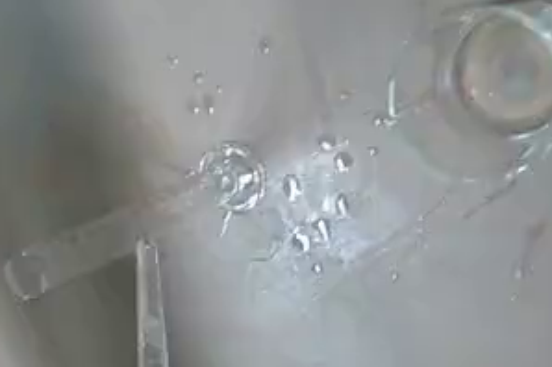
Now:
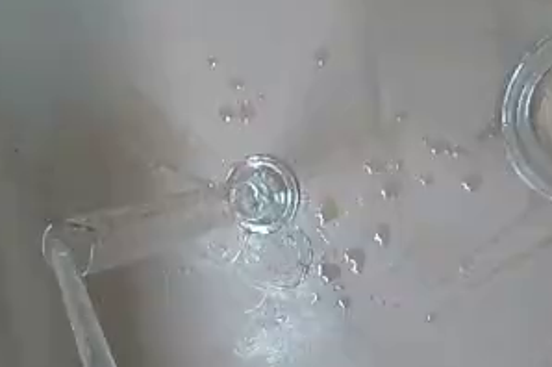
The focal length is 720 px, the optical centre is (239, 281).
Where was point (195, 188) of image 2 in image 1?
[176, 177]
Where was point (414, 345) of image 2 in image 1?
[384, 302]
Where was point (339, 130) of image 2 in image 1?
[291, 111]
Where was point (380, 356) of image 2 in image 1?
[357, 314]
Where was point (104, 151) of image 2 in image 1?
[96, 150]
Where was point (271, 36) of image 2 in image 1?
[219, 30]
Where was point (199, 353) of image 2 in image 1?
[203, 323]
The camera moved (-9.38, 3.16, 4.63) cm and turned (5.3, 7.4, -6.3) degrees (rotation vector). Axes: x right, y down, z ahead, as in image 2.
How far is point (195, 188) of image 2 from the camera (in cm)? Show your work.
Same point in image 1: (176, 177)
Lens distortion: small
Without the rotation = (176, 177) rotated by (-5.3, -7.4, 6.3) degrees = (90, 231)
Disparity in x = 90 - 195 = -105 px
Pixels from centre = 90 - 239 = -149 px
Depth = (focal length · move right - pixels from centre · move ahead) / disparity = (720 · (-9.38) - (-149) · 4.63) / (-105) = (-6753.6 - (-689.87)) / (-105) = -6063.73 / (-105) = 57.7 cm
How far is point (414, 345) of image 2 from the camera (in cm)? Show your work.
Same point in image 1: (384, 302)
Lens distortion: small
Without the rotation = (384, 302) rotated by (-5.3, -7.4, 6.3) degrees = (283, 379)
Disparity in x = 283 - 414 = -131 px
Pixels from centre = 283 - 239 = 44 px
Depth = (focal length · move right - pixels from centre · move ahead) / disparity = (720 · (-9.38) - 44 · 4.63) / (-131) = (-6753.6 - 203.72) / (-131) = -6957.32 / (-131) = 53.1 cm
